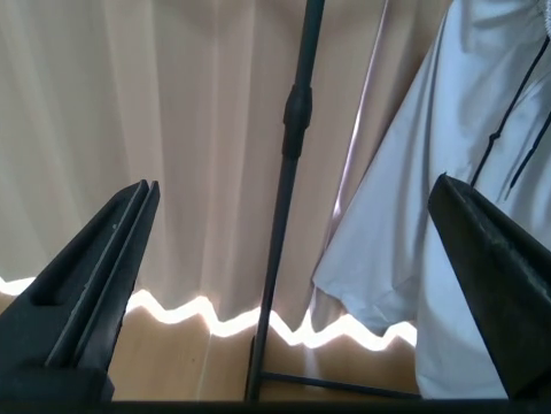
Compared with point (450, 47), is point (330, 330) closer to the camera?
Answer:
no
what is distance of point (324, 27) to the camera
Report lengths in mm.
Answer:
587
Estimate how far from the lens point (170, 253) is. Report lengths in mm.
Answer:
946
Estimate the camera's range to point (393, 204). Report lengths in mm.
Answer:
654
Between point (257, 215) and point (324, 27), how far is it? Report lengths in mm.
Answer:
410
